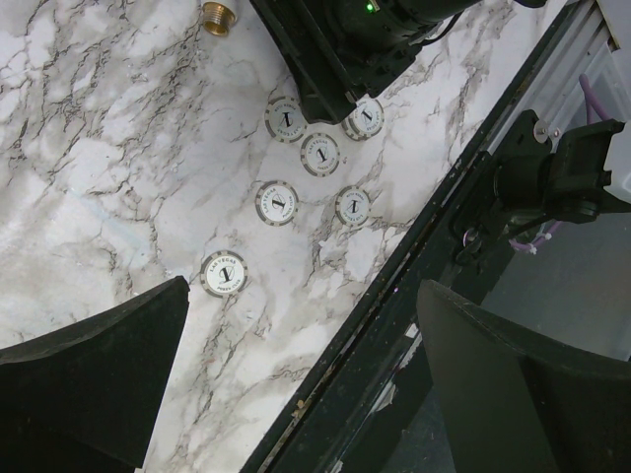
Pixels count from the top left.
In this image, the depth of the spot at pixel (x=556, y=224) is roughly 20.8in.
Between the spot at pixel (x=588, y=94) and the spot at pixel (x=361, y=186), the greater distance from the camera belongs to the spot at pixel (x=588, y=94).
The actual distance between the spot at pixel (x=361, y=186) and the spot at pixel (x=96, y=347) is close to 12.6in.
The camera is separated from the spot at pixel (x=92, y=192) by 10.9in.
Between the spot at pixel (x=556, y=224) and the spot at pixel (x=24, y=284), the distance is 23.5in.
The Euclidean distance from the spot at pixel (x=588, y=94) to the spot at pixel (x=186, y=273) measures 22.5in.
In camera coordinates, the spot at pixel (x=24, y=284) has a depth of 10.4in.
